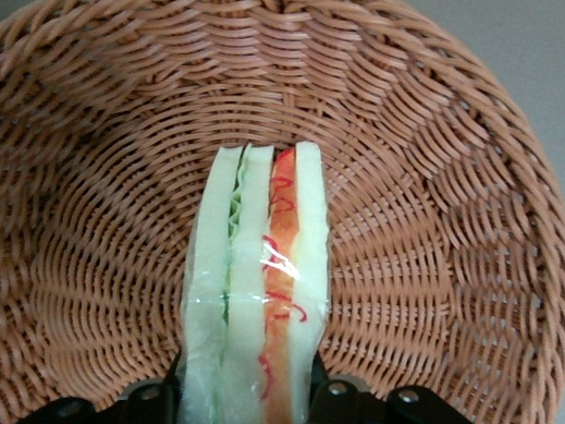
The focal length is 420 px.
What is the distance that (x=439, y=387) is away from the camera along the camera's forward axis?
8.44 inches

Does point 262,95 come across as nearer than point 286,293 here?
No

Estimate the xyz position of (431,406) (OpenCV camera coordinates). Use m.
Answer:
(0.038, 0.049, 0.104)

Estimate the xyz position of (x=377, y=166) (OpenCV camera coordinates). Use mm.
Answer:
(47, -23, 207)

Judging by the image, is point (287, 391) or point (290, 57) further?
point (290, 57)

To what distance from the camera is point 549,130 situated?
0.213 meters

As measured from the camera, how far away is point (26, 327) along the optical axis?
8.82 inches

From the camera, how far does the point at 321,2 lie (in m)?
0.161

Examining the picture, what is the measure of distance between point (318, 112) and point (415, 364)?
13.9 cm

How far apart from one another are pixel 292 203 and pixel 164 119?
95mm

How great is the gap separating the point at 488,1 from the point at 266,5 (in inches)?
4.78

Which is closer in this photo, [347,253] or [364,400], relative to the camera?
[364,400]

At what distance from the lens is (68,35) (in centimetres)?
17.0

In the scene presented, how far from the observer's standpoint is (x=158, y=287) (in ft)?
0.722

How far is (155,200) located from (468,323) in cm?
16.9

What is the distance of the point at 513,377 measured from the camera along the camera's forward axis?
0.184 metres

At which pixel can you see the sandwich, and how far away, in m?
(258, 304), 0.134 m

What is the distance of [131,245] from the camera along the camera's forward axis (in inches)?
8.57
